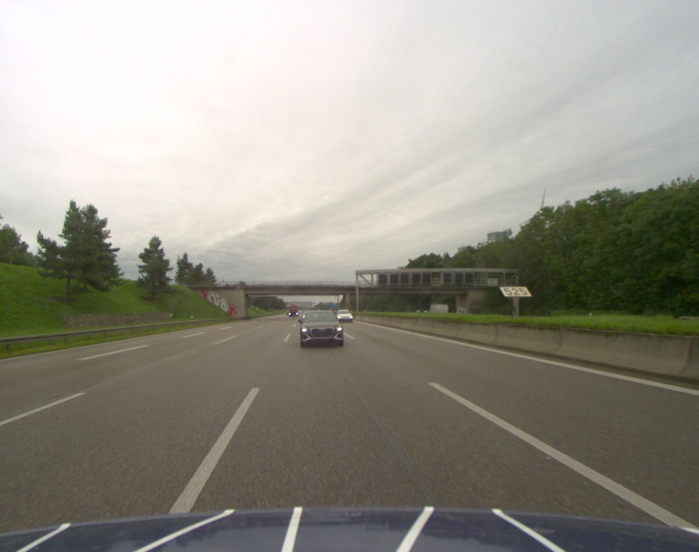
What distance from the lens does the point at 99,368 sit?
11.2 m

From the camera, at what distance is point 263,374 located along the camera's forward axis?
9801mm

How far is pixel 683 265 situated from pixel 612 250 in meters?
7.95

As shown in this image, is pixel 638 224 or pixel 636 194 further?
pixel 636 194

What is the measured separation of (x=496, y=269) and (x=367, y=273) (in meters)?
21.3

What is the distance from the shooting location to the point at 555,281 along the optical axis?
6039 centimetres

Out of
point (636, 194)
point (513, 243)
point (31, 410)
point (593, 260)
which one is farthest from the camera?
point (513, 243)

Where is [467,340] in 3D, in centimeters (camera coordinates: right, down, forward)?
(477, 278, 1693)

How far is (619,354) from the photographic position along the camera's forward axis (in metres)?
9.34

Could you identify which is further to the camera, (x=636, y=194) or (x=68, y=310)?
(x=636, y=194)

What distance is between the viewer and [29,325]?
2825cm

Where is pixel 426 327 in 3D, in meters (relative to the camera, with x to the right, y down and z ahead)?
(4.20, 3.09, 22.82)

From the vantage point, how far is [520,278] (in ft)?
230

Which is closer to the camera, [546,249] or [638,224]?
[638,224]

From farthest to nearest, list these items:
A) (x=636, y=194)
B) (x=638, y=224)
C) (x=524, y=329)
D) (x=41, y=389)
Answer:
(x=636, y=194)
(x=638, y=224)
(x=524, y=329)
(x=41, y=389)

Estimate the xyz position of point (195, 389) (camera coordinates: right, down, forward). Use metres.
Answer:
(-3.40, 2.49, 7.88)

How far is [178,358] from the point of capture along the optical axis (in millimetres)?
13489

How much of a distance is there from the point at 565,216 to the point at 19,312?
75481 mm

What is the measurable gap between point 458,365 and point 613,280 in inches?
1912

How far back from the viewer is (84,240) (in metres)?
38.0

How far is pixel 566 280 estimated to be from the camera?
60.6m

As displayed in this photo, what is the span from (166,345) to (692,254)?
4521 centimetres

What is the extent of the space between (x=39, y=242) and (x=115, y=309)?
40.0ft
